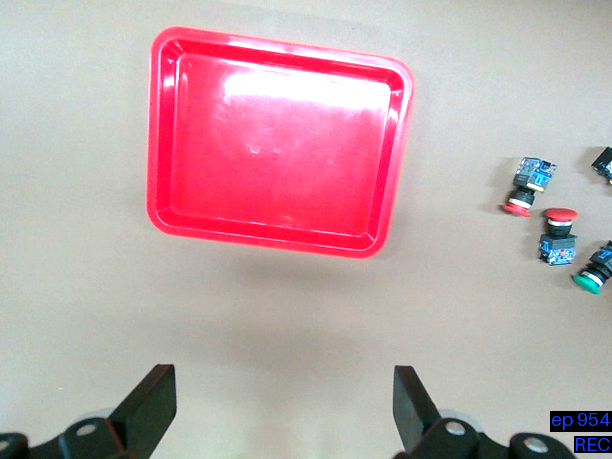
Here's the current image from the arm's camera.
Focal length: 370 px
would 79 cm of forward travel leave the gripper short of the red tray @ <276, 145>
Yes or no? no
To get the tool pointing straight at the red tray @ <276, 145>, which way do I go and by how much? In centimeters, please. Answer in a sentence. Shift 3.4 cm to the left and 15.3 cm up.
